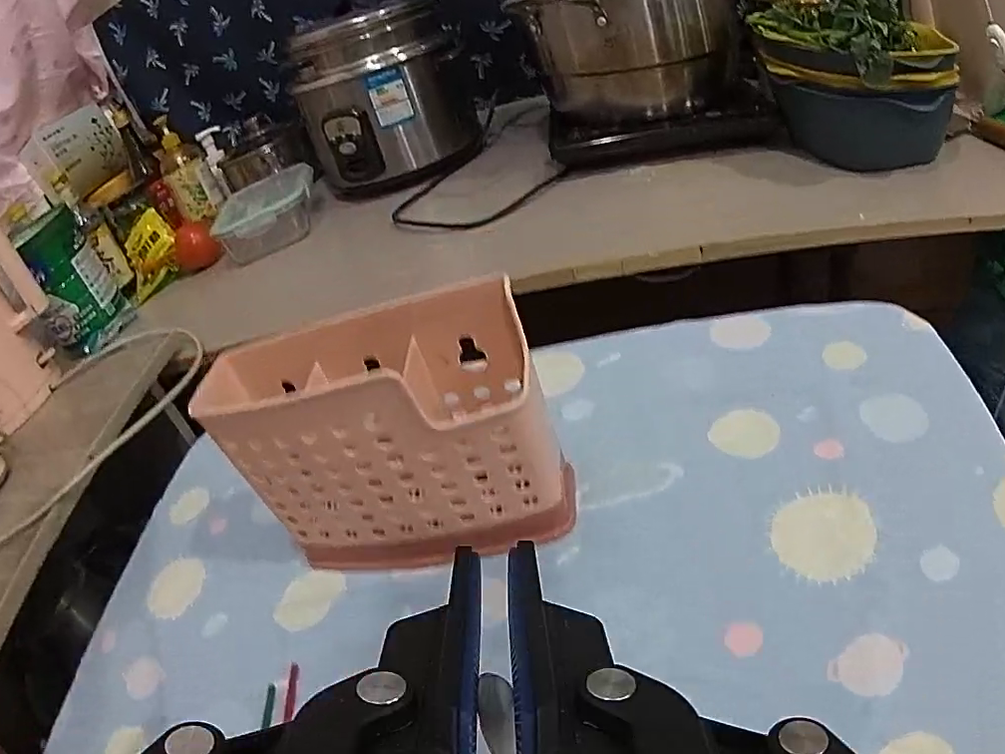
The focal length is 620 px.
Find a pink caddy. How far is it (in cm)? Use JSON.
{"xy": [383, 432], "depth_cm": 30.3}
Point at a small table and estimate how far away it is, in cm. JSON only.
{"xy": [841, 442], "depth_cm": 34.1}
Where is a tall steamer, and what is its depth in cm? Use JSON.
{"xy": [612, 3], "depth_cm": 53.4}
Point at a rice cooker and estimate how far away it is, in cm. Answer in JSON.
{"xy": [383, 103], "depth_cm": 71.7}
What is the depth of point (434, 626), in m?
0.092
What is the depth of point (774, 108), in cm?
60.8
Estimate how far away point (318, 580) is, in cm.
38.8
